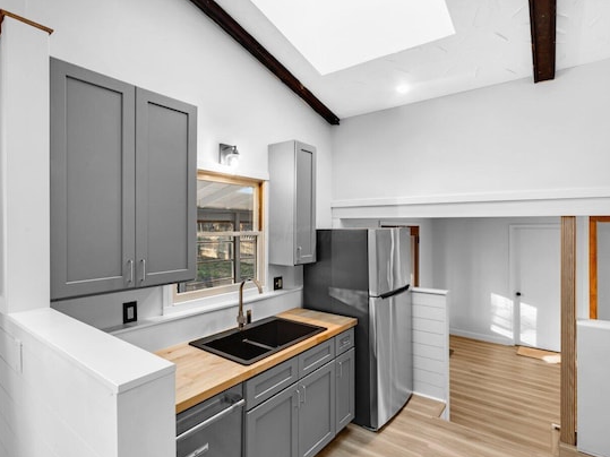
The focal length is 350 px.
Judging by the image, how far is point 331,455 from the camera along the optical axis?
249 centimetres

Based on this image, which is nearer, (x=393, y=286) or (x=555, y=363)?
(x=393, y=286)

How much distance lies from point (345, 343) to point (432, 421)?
1070mm

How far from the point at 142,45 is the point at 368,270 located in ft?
7.27

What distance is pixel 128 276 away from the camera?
1.62 metres

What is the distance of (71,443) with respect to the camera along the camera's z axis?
0.95 meters

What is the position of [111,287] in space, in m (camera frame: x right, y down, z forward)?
(-0.90, 0.28, 1.57)

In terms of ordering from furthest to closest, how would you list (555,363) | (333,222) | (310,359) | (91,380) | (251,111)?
(555,363) > (333,222) > (251,111) > (310,359) > (91,380)

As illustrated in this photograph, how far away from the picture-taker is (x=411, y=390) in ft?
11.2

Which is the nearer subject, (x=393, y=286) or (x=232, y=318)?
(x=232, y=318)

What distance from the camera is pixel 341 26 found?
9.04ft

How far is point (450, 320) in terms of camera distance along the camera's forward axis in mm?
6076

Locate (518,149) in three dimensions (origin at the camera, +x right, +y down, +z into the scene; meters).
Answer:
(1.73, -0.63, 2.87)

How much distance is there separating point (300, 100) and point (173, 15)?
4.57 ft

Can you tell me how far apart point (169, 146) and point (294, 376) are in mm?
1539

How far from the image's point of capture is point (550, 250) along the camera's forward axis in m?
5.27

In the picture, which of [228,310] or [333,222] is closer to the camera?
[228,310]

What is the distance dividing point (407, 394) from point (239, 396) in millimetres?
2156

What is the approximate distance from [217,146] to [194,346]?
1387 mm

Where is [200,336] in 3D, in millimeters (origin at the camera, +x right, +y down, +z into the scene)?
(-708, 732, 2317)

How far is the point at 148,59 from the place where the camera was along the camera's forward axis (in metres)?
2.09

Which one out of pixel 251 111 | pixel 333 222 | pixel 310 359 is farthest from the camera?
pixel 333 222

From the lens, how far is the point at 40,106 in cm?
132
